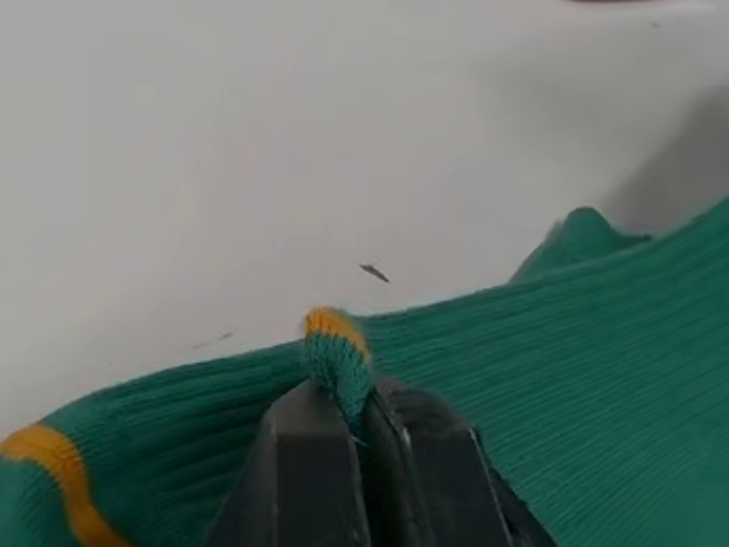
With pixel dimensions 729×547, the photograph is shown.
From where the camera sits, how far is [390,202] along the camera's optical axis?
211 millimetres

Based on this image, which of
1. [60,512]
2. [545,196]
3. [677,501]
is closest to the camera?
[60,512]

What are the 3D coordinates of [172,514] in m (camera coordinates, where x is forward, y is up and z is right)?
(0.102, -0.031, -0.024)

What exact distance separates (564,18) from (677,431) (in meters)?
0.227

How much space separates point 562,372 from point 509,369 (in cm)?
1.3

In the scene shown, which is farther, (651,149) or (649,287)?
(651,149)

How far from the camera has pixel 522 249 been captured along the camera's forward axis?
224mm

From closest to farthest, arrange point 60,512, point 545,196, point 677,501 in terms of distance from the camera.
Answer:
point 60,512
point 677,501
point 545,196

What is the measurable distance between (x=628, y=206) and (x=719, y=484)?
11.8cm

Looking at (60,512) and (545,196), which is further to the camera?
(545,196)

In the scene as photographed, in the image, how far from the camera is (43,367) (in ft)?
0.418

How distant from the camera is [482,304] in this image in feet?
0.480

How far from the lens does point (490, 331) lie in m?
0.144

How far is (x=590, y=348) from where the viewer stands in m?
0.157

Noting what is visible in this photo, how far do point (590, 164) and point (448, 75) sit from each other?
0.177ft

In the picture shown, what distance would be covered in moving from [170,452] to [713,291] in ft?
0.418

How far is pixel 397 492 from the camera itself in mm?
70

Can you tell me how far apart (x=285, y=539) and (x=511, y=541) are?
0.060 feet

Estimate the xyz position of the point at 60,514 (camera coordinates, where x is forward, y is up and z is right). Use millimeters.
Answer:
(96, -29, -37)

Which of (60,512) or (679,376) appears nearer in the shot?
(60,512)

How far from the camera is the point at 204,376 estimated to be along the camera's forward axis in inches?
4.43

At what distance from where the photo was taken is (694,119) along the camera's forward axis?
34.0 cm

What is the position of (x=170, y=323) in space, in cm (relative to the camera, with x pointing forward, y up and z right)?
(15.0, -0.9, -3.5)
